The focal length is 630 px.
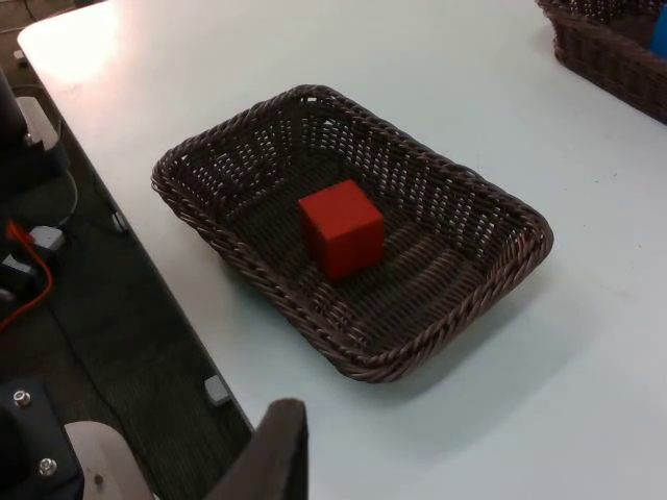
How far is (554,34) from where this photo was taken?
758 mm

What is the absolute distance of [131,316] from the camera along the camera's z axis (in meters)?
1.492

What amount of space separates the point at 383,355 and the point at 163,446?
0.991m

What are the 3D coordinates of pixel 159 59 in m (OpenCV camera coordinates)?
(-0.205, -0.248, 0.762)

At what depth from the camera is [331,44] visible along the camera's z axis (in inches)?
30.27

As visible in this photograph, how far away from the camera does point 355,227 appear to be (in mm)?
471

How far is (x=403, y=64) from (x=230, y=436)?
2.742ft

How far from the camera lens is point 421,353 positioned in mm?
395

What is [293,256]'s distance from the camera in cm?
52.7

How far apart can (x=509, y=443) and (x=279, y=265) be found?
223mm

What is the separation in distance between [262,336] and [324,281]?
0.221 feet

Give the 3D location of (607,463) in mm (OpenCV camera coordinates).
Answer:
(173, 123, 405)

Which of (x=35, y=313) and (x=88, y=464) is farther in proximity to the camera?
(x=35, y=313)

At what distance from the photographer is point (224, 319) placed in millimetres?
496

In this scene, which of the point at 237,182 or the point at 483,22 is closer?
the point at 237,182

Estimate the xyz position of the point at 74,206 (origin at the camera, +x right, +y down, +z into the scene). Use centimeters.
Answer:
(-70.5, -16.8, 175.3)

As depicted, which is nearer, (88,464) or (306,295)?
(306,295)

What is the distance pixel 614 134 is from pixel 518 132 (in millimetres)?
91

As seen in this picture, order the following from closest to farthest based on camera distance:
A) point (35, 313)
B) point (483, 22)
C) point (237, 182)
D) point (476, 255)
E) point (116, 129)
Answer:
point (476, 255)
point (237, 182)
point (116, 129)
point (483, 22)
point (35, 313)

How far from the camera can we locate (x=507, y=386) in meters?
0.444

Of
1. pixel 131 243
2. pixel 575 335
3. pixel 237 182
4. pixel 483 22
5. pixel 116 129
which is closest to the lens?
pixel 575 335

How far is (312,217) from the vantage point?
1.573 feet

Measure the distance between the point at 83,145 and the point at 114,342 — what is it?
0.874 m
